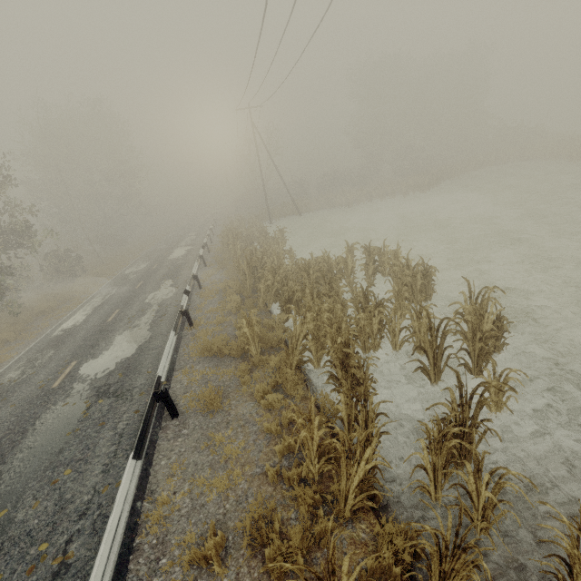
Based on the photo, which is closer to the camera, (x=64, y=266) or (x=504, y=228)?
(x=504, y=228)

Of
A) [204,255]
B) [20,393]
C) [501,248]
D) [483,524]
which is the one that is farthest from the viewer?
[204,255]

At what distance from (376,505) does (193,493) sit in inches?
125

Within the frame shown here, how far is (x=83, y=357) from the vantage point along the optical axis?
429 inches

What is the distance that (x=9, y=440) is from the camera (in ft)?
24.1

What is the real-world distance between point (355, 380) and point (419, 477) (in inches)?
89.5

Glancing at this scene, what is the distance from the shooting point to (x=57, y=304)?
2025cm

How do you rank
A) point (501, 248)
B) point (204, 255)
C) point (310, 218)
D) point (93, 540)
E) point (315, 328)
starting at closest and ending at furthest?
point (93, 540) → point (315, 328) → point (501, 248) → point (204, 255) → point (310, 218)

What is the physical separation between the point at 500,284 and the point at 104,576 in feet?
41.8

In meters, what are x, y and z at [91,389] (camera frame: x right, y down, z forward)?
(-5.98, 2.98, 8.71)

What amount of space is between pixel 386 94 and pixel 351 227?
30.4 m

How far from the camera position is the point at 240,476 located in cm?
532

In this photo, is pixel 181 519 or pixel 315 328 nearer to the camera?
pixel 181 519

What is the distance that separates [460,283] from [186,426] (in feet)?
35.0

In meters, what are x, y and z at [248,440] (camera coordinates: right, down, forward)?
(-0.88, 3.13, 6.05)

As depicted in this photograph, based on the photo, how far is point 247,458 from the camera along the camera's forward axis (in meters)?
5.66

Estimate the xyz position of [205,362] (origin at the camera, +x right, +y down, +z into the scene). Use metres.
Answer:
(-2.69, 2.29, 9.20)

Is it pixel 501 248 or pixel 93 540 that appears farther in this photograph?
pixel 501 248

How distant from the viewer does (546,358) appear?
686cm

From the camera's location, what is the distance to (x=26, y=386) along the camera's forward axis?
32.2 feet

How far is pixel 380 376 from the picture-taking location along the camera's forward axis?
7.46m

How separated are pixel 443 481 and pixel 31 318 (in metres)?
22.9
